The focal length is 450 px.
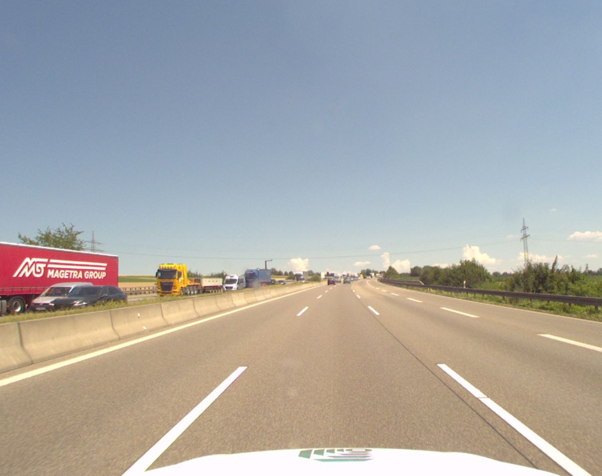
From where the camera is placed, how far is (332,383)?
6504 millimetres

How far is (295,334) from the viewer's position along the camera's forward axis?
41.9ft

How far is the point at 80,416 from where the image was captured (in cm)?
525

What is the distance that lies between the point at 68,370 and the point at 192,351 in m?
2.59

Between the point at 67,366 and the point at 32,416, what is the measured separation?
3508 millimetres

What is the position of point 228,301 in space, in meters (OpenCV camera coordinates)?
(-3.93, 3.54, 25.15)

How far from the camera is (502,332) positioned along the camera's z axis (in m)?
12.4

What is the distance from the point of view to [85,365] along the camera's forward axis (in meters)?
8.65

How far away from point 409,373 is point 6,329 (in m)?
7.30

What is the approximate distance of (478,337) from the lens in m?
11.5

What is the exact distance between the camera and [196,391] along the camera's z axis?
6332 mm

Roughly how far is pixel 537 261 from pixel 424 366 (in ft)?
95.7

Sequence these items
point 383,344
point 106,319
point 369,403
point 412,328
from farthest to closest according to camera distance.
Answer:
point 412,328, point 106,319, point 383,344, point 369,403

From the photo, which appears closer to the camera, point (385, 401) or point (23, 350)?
point (385, 401)

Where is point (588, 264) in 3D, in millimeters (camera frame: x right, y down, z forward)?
(17684, 1596, 26552)

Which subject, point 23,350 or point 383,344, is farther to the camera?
point 383,344

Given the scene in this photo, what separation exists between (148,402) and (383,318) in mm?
13007

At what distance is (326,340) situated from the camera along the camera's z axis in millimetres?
11375

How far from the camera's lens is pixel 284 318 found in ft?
61.4

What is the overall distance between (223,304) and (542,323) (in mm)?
15412

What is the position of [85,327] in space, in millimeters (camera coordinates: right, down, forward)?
(-5150, 2160, 11111)

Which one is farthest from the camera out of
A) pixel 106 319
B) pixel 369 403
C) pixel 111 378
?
pixel 106 319

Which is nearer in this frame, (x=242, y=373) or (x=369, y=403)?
(x=369, y=403)
